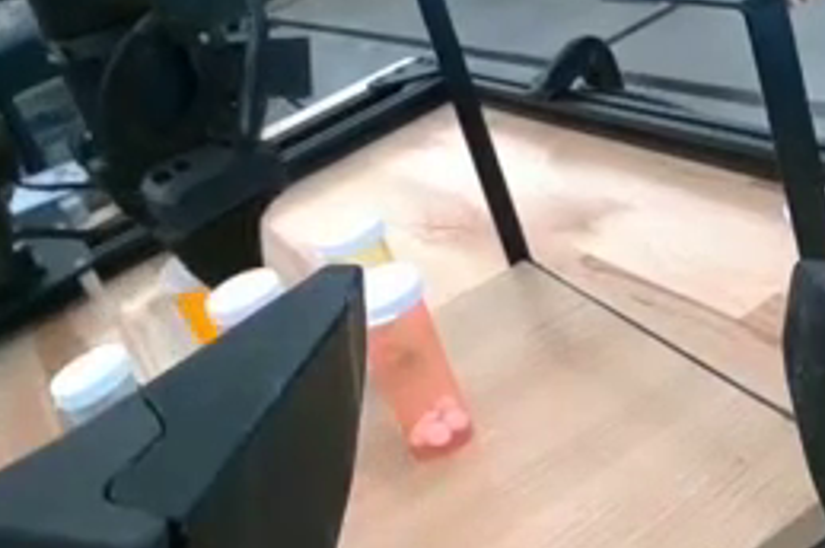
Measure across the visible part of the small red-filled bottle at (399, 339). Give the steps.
Actual size ≈ 6.9 cm
Endpoints: (374, 270), (440, 453)
Size in pixels = √((440 - 374)² + (453 - 270)²) = 195 px
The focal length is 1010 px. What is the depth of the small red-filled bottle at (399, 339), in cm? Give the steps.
Depth = focal length · actual size / size in pixels = 1010 · 6.9 / 195 = 35.7 cm
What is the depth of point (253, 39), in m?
0.435
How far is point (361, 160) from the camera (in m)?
0.791
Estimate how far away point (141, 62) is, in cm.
42.9
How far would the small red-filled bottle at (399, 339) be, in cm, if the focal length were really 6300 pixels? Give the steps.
Depth = focal length · actual size / size in pixels = 6300 · 6.9 / 195 = 222.9 cm
